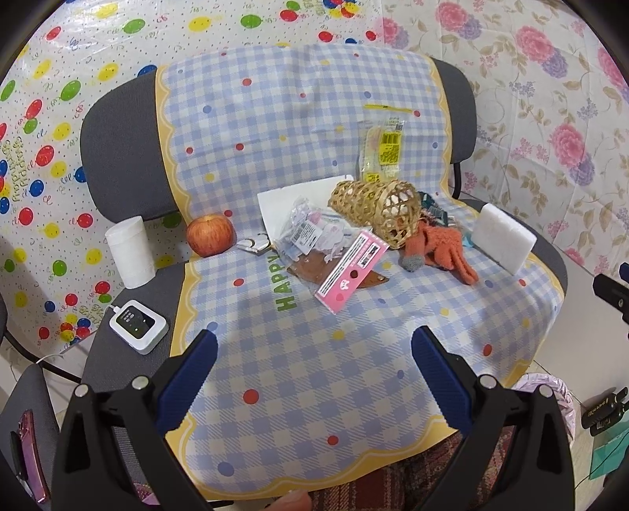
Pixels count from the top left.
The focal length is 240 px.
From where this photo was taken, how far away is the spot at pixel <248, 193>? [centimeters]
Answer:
39.5 centimeters
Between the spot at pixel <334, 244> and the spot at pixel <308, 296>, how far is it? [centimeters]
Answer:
6.9 centimeters
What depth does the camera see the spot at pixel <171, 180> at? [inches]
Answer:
13.1 inches
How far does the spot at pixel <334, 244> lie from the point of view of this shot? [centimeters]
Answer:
28.1 centimeters
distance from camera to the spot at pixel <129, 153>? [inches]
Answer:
11.3 inches
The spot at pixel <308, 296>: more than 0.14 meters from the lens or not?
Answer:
Yep
